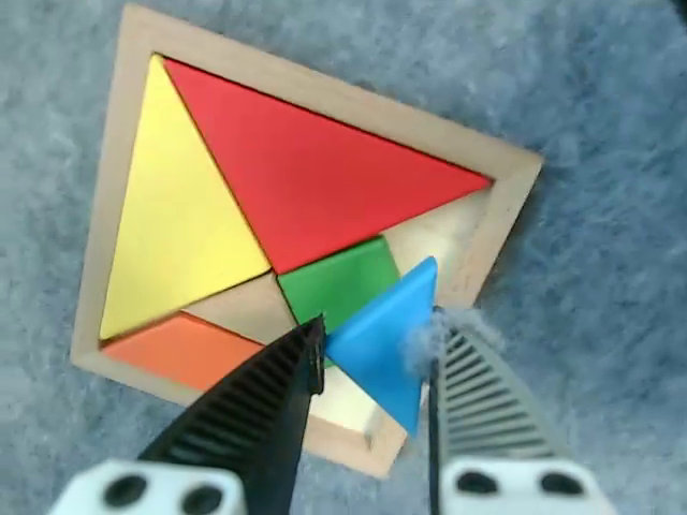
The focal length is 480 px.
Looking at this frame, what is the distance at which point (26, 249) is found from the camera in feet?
0.564

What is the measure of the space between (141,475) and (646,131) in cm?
14.6

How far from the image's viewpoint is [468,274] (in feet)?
0.478

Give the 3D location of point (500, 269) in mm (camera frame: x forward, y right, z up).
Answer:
(153, 50, -4)

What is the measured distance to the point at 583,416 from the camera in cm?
16.7

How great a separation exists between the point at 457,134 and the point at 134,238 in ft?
0.340

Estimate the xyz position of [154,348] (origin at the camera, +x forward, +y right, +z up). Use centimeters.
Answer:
(16.9, -6.6, -3.1)

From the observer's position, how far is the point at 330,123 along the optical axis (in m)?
0.135

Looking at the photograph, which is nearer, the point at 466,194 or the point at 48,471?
the point at 466,194

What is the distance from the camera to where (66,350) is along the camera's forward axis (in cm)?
18.5

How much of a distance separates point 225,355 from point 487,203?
99mm

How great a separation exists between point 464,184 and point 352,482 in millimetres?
124

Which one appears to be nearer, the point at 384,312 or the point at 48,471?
the point at 384,312

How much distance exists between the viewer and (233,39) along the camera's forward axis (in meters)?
0.139

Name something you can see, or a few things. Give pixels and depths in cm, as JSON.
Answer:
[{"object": "green square", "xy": [344, 283], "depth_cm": 15.2}, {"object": "large red triangle", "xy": [323, 177], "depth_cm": 14.0}, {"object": "small blue triangle", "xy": [388, 339], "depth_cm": 12.4}]

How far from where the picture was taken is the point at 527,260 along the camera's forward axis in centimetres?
15.1

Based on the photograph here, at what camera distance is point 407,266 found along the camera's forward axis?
154mm

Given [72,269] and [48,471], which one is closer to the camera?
[72,269]
